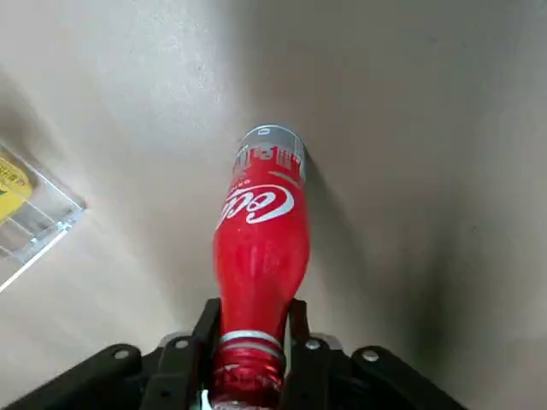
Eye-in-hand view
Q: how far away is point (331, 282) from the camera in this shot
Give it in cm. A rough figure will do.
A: 35cm.
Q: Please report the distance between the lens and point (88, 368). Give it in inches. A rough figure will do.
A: 4in.
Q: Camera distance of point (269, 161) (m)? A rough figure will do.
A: 0.20m.
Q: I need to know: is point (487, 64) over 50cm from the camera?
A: No.
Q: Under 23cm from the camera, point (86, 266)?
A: No.
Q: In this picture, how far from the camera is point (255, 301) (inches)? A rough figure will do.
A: 5in.
